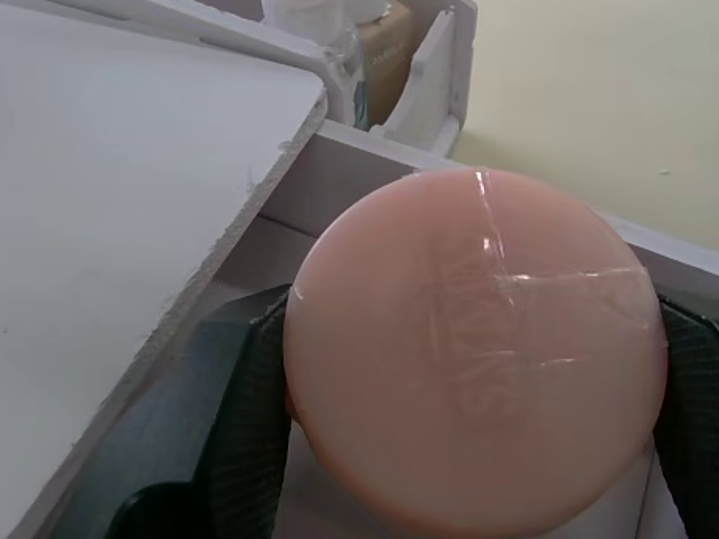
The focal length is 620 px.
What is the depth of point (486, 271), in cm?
8.9
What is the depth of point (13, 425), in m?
0.09
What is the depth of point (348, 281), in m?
0.09
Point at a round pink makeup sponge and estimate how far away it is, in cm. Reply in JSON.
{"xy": [476, 345], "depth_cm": 8.5}
